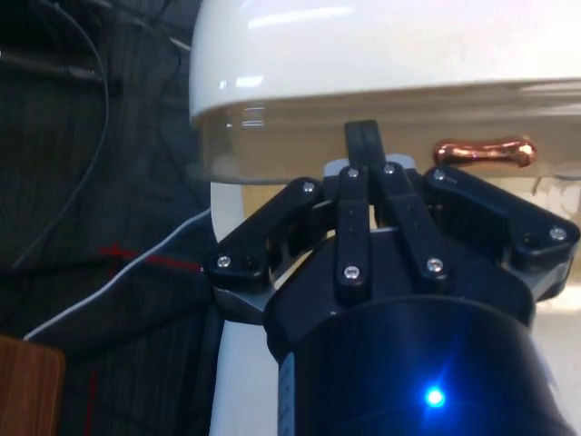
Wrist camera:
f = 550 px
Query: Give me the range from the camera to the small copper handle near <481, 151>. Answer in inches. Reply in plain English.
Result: In this image, the depth of the small copper handle near <481, 151> is roughly 10.4 in.
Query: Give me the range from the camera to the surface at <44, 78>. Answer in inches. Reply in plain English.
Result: In this image, the depth of the surface at <44, 78> is roughly 56.1 in.
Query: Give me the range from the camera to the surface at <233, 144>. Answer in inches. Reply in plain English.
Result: In this image, the depth of the surface at <233, 144> is roughly 11.2 in.
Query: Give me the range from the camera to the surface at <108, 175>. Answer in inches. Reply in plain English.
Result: In this image, the depth of the surface at <108, 175> is roughly 56.3 in.
